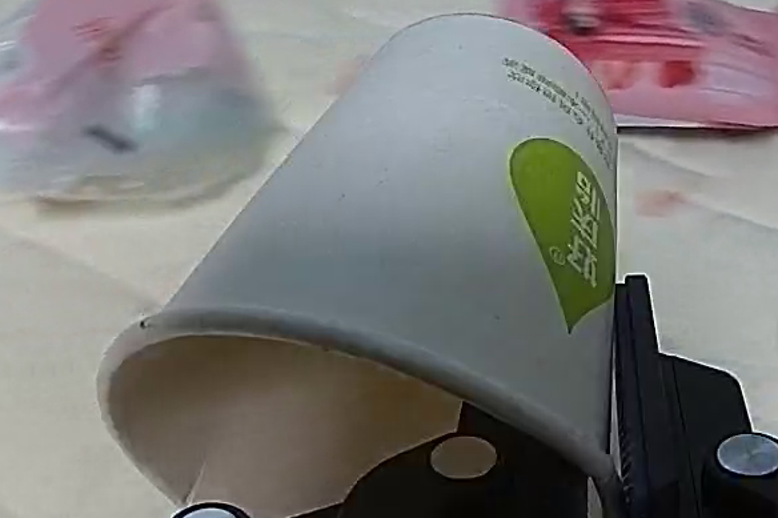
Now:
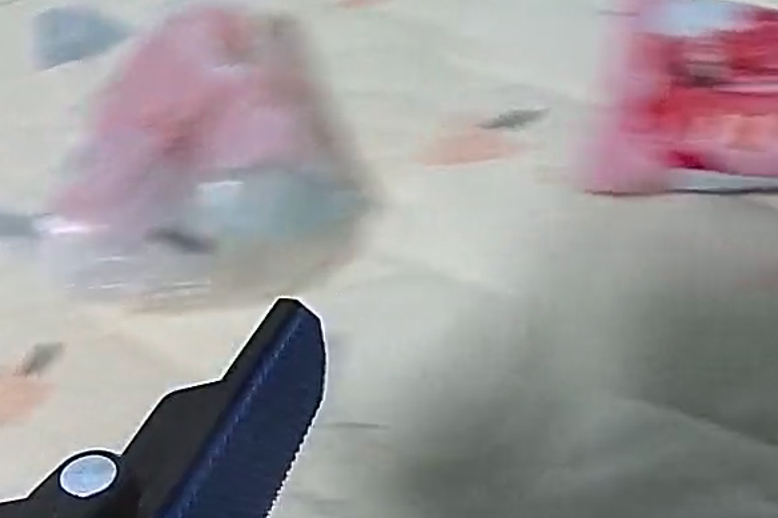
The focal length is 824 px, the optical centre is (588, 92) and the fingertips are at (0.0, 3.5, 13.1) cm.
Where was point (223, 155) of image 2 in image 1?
[154, 65]
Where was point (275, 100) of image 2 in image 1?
[205, 18]
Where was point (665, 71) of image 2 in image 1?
[546, 19]
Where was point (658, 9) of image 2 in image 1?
out of view
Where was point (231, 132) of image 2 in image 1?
[161, 45]
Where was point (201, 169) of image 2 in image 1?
[132, 76]
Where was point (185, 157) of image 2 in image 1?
[113, 67]
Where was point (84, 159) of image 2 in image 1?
[12, 63]
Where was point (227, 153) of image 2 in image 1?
[158, 64]
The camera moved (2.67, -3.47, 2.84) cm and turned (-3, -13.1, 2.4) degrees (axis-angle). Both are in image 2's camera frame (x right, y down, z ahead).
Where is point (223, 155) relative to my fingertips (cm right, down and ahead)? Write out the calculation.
In image 1: (154, 65)
Lens distortion: too large to triangulate
Depth: about 21.2 cm
Right of the camera: about -10.1 cm
Down from the camera: about 1.7 cm
From the fingertips = (right, down, depth) - fingertips = (-10.1, 1.7, 21.2) - (0.0, 3.5, 13.1) = (-10.1, -1.8, 8.1) cm
Between the fingers? no
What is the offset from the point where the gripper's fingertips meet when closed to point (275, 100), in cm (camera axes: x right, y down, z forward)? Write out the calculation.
In image 1: (205, 18)
Lens distortion: too large to triangulate
Depth: about 23.0 cm
Right of the camera: about -9.2 cm
Down from the camera: about 0.2 cm
From the fingertips = (right, down, depth) - fingertips = (-9.2, 0.2, 23.0) - (0.0, 3.5, 13.1) = (-9.2, -3.3, 9.9) cm
Between the fingers? no
